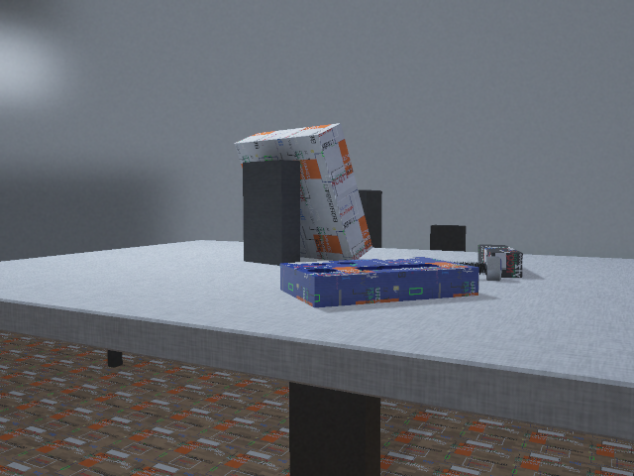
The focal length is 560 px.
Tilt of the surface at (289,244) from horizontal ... 90 degrees
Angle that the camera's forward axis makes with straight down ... 86 degrees
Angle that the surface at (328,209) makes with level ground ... 68 degrees
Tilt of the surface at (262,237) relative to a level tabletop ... 90 degrees
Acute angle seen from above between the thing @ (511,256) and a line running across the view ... 82 degrees
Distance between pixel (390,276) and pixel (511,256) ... 21.1 cm
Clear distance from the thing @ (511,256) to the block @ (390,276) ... 8.5 cm
